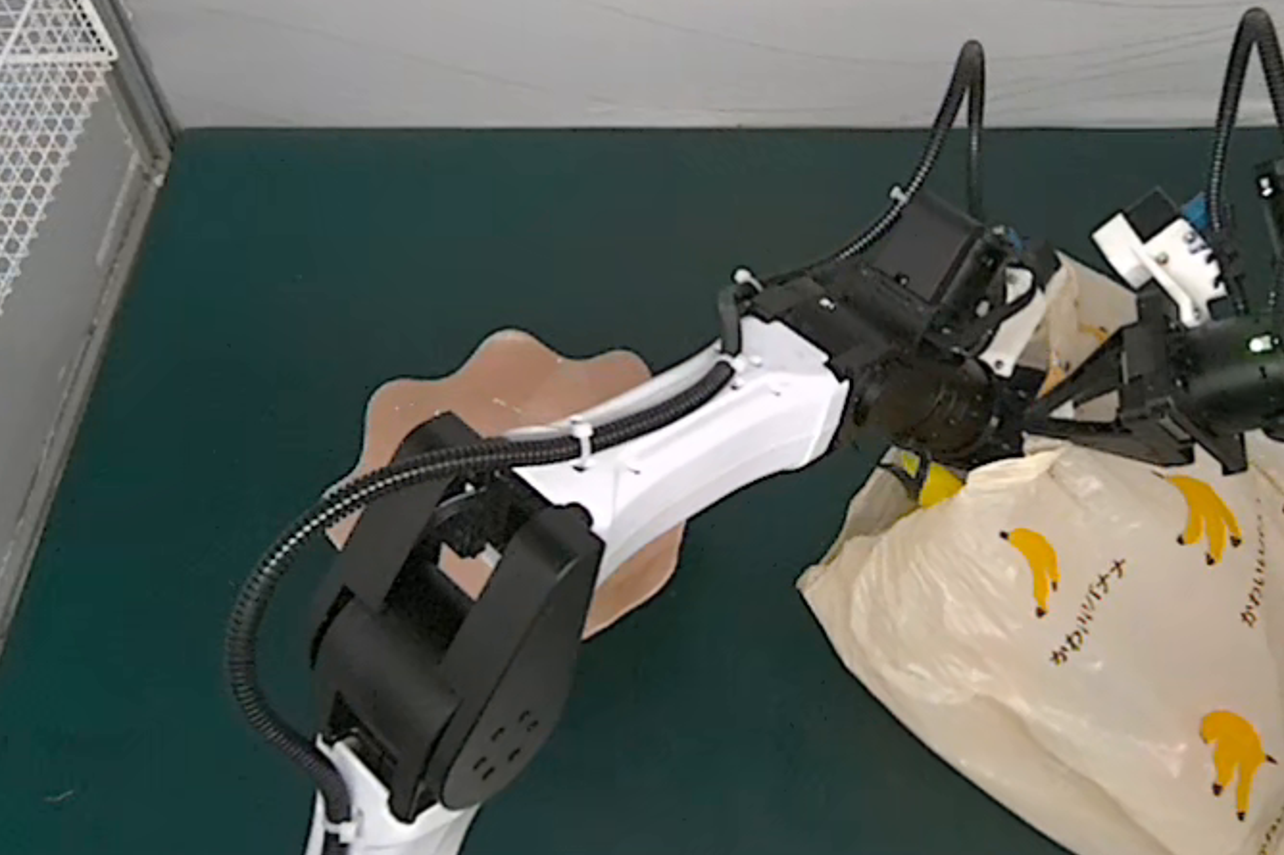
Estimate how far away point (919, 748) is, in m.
0.804
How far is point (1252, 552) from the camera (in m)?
0.814
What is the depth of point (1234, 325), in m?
0.698
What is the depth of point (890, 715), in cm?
81.2
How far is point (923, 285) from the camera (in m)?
0.738
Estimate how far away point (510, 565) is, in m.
0.513
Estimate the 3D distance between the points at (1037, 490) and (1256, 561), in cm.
16.7
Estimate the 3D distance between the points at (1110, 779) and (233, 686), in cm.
46.3
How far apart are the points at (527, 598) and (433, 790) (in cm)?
8.3
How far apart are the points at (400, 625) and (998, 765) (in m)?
0.395
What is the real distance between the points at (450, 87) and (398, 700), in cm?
79.3
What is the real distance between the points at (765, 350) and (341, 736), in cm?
24.8
